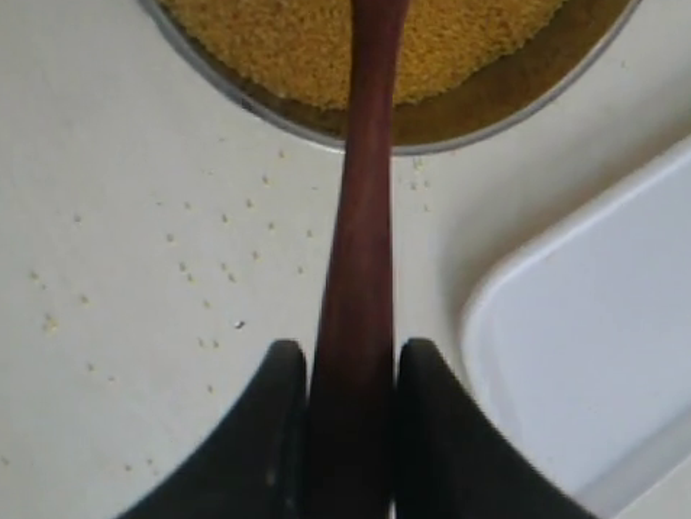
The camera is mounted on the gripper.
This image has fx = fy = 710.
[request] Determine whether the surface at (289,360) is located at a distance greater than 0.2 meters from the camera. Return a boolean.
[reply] False
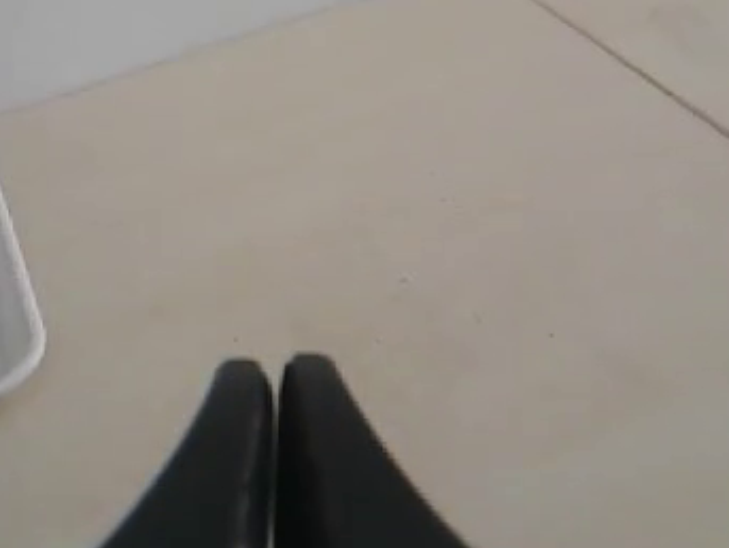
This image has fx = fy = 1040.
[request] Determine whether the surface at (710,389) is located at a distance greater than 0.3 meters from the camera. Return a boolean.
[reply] True
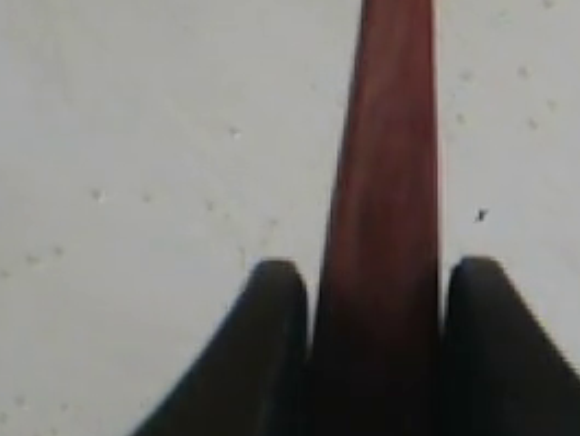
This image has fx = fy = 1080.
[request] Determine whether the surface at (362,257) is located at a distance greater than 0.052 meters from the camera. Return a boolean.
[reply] True
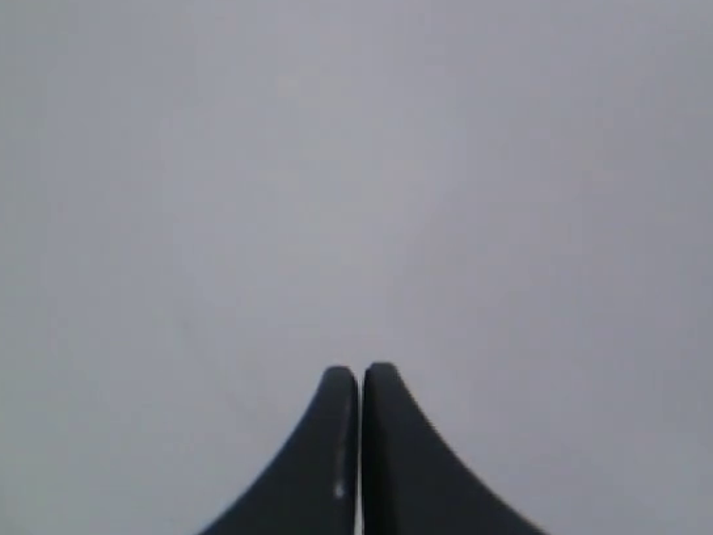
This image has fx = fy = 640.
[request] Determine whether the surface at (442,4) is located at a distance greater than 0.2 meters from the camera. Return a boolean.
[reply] True
